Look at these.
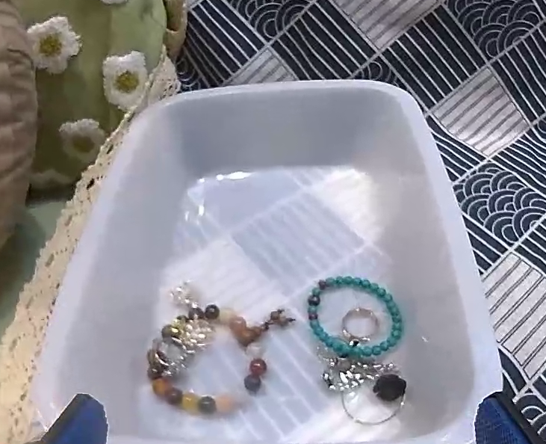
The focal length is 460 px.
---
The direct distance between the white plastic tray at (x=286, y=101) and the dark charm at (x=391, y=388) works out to 227 millimetres.
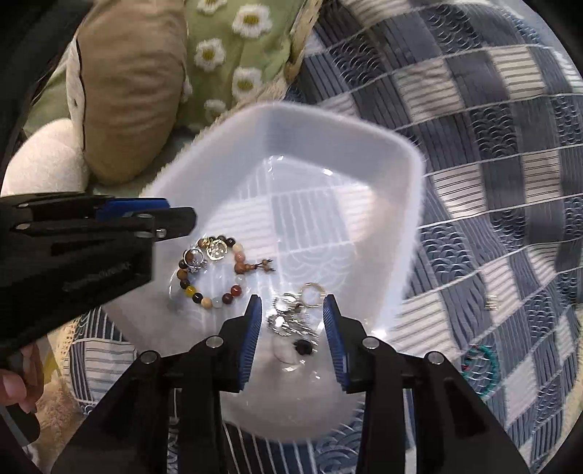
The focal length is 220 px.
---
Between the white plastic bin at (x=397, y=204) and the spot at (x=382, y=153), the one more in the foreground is the white plastic bin at (x=397, y=204).
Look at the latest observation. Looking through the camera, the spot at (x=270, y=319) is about 186 millimetres away.
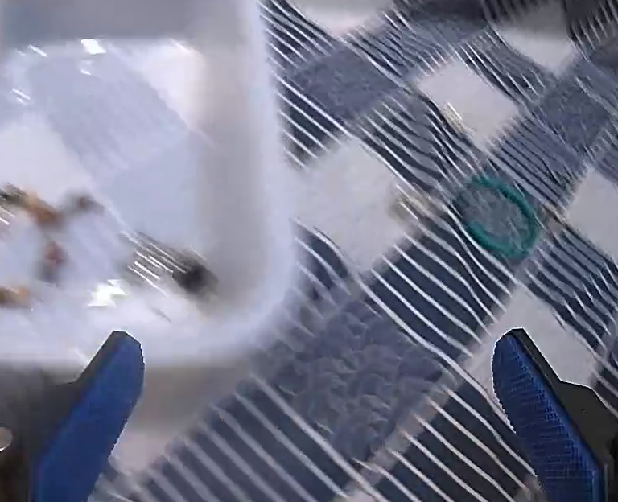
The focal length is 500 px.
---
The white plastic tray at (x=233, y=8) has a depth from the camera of 279 millimetres.
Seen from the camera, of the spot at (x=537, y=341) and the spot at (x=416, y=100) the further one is the spot at (x=416, y=100).
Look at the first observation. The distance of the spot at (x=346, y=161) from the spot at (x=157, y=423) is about 249 millimetres.
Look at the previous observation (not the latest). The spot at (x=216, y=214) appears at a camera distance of 239 millimetres.
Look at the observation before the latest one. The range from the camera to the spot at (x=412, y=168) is 183 millimetres.
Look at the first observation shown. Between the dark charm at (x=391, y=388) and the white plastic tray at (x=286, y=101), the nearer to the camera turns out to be the dark charm.
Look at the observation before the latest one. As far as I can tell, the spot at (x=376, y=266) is 159 millimetres from the camera.
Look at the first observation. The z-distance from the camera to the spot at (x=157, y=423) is 237 millimetres.
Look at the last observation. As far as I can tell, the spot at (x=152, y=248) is 252 millimetres from the camera.
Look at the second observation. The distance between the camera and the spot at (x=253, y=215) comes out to 239 millimetres.
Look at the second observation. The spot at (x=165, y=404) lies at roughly 50 millimetres from the camera.
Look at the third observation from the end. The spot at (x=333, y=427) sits 230 millimetres from the camera.
